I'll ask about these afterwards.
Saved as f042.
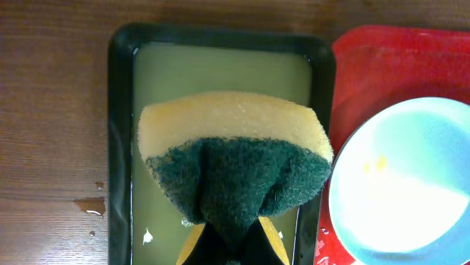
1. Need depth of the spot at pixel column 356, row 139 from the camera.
243 millimetres
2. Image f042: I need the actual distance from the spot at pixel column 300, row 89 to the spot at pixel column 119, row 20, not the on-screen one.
188 millimetres
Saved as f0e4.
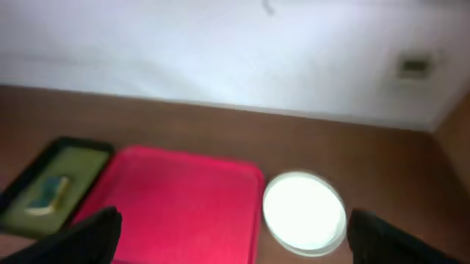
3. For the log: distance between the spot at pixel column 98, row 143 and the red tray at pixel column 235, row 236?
464 millimetres
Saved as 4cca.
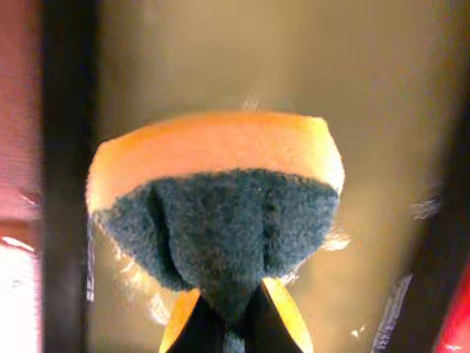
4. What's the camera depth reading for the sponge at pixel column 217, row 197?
61 millimetres
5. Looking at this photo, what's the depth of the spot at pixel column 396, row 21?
137 millimetres
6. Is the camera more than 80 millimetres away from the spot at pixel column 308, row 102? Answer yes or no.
yes
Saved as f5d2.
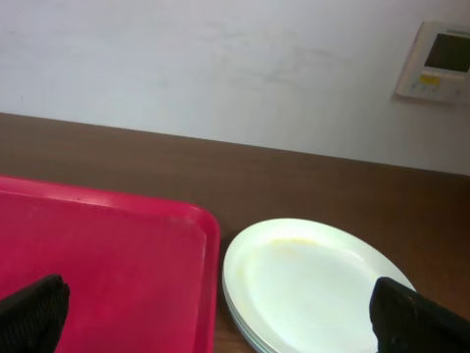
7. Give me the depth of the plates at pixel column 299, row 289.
323 millimetres
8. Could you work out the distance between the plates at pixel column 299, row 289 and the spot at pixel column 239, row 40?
422 millimetres
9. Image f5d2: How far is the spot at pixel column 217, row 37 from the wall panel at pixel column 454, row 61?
424 millimetres
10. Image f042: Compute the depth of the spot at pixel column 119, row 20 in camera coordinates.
226 millimetres
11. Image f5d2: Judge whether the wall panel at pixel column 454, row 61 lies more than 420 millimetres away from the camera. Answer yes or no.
yes
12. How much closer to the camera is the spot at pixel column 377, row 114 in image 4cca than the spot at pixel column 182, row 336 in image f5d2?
111 millimetres
